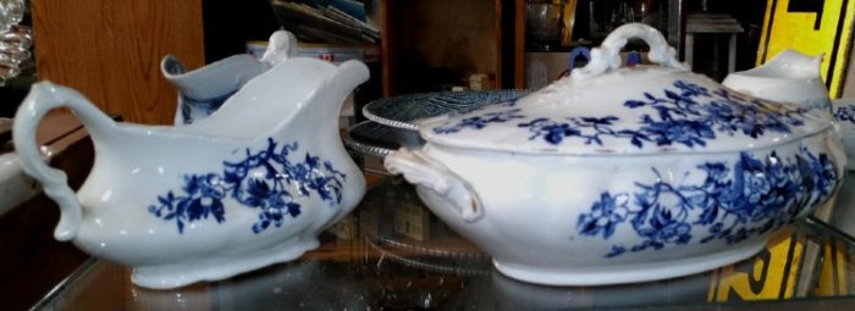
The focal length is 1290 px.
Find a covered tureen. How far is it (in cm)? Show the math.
Location: (624, 171)
Edge pixels: (393, 171), (844, 160)
Size in the image = sqrt((844 - 393)^2 + (171 - 160)^2) = 451 px
Real size ≈ 27.4 cm
Distance from the camera = focal length * real size / size in the image = 1290 * 27.4 / 451 = 78.4 cm
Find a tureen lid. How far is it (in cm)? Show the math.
Location: (628, 111)
Edge pixels: (419, 126), (822, 111)
Size in the image = sqrt((822 - 419)^2 + (126 - 111)^2) = 403 px
Real size ≈ 25.1 cm
Distance from the camera = focal length * real size / size in the image = 1290 * 25.1 / 403 = 80.3 cm
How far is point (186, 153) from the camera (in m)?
0.790
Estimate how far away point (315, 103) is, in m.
0.858
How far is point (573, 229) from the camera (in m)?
0.765
